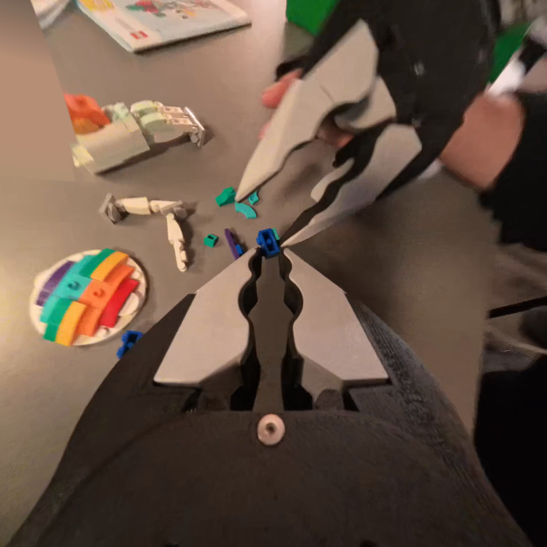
**quick check: the point at column 376, row 305 or the point at column 461, row 208 closer to cam? Return JSON.**
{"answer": "point at column 376, row 305"}

**quick check: the point at column 246, row 388 or the point at column 252, row 174 closer to cam? Return JSON.**
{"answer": "point at column 252, row 174"}

**quick check: the point at column 92, row 254 or the point at column 516, row 299 closer to cam? Return JSON.**
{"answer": "point at column 92, row 254"}

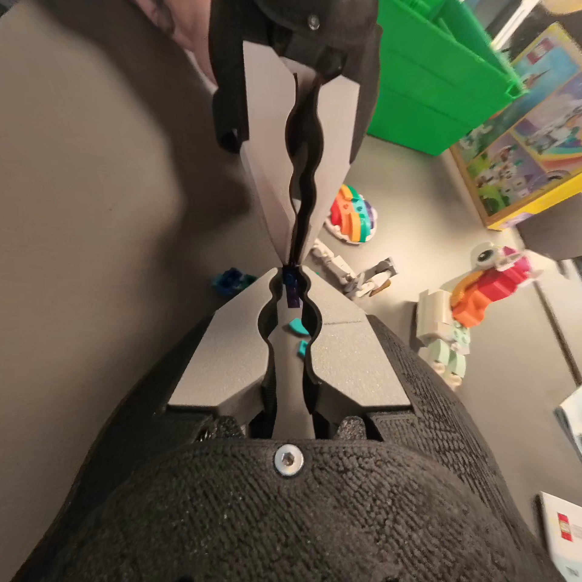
**quick check: the point at column 222, row 170 or the point at column 325, row 14 closer to cam? Return JSON.**
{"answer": "point at column 325, row 14"}

**quick check: the point at column 319, row 5 or the point at column 518, row 335 closer to cam? Return JSON.**
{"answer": "point at column 319, row 5"}

**quick check: the point at column 430, row 95 or the point at column 33, row 329 closer to cam? Return JSON.**
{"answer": "point at column 33, row 329"}

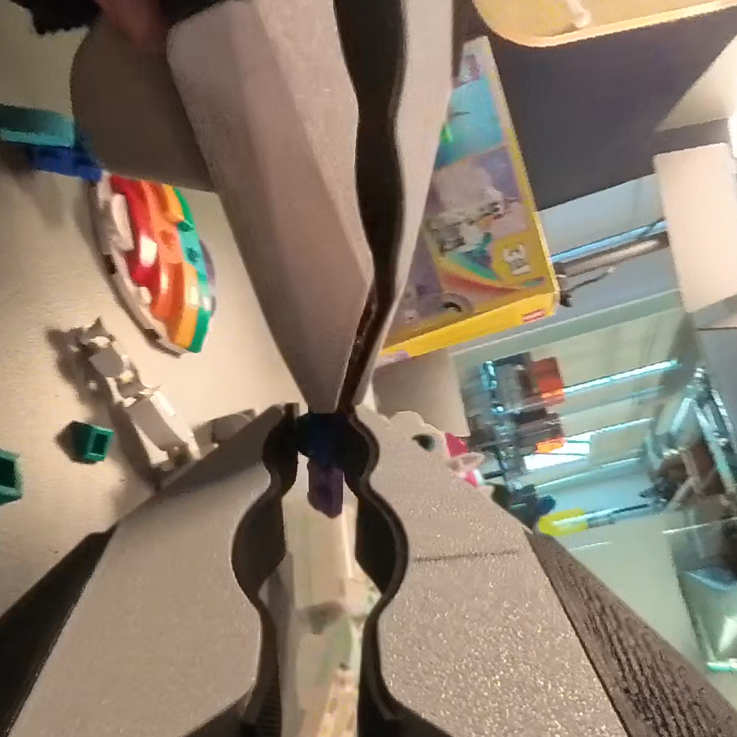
**quick check: the point at column 505, row 260 or the point at column 479, row 543 closer to cam? Return JSON.**
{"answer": "point at column 479, row 543"}

**quick check: the point at column 292, row 10 or the point at column 270, row 430 closer to cam? Return JSON.**
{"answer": "point at column 292, row 10"}

**quick check: the point at column 413, row 62 or the point at column 683, row 728 closer to cam? Return JSON.**
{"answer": "point at column 683, row 728"}

